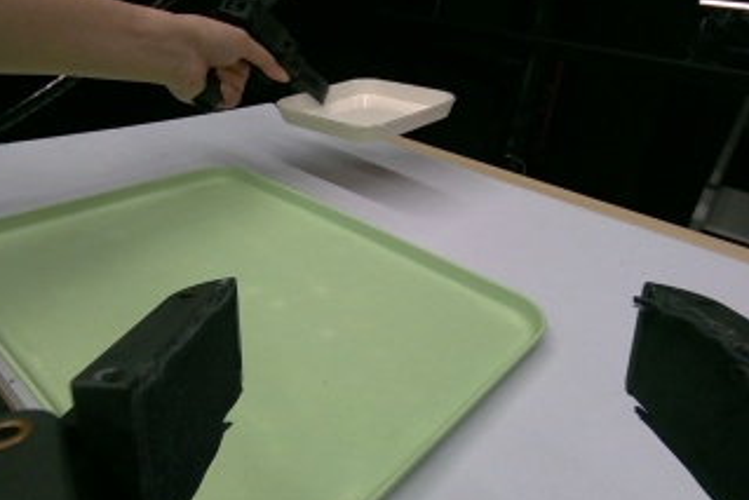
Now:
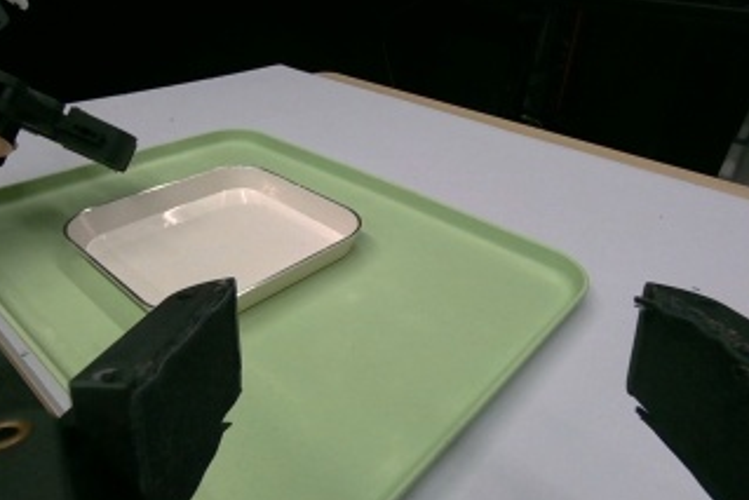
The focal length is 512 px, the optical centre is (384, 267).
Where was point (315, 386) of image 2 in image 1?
[286, 417]
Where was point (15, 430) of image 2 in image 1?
on the gripper
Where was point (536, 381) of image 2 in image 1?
[492, 417]
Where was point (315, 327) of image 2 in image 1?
[289, 361]
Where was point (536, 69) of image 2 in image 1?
[519, 111]
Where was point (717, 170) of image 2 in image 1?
[688, 217]
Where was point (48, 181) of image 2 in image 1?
[41, 213]
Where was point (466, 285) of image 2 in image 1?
[433, 324]
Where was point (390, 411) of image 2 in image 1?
[355, 442]
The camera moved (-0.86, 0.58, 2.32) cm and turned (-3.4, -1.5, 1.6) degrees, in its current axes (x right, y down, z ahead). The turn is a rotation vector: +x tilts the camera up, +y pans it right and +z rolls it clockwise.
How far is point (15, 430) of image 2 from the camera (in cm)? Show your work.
In image 1: it moves with the camera, so can't triangulate
Estimated depth ≈ 6.0 cm
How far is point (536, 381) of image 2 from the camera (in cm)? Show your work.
In image 1: (492, 417)
Lens distortion: small
Without the rotation = (492, 417) rotated by (3.4, 1.5, -1.6) degrees = (508, 382)
Parallax in x = 508 − 536 = -28 px
Pixels from centre = 508 − 384 = 124 px
Depth = (focal length × move right − pixels from centre × move ahead) ÷ parallax = (512 × (-0.86) − 124 × 2.32) ÷ (-28) = (-440.32 − 287.68) ÷ (-28) = -728 ÷ (-28) = 26.0 cm
